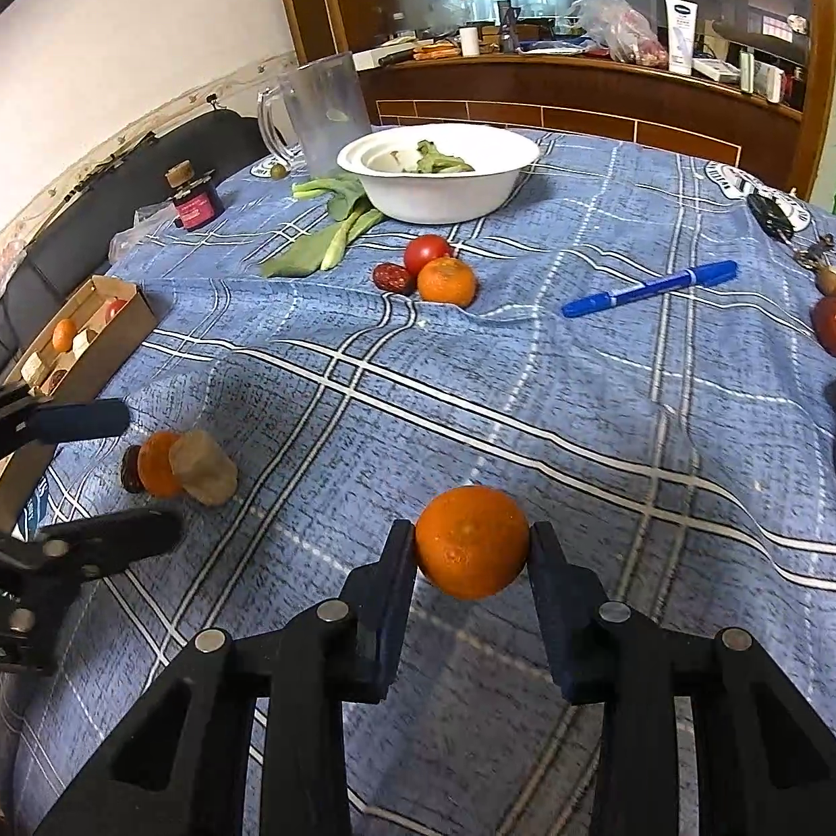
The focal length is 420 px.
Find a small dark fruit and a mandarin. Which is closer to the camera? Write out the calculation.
Small dark fruit: pixel (132, 469), depth: about 16.9 cm
Mandarin: pixel (473, 551), depth: about 10.4 cm
Comparison: 10.4 < 16.9
Answer: mandarin
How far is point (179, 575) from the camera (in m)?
0.15
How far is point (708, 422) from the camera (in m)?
0.16
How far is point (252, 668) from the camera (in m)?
0.06
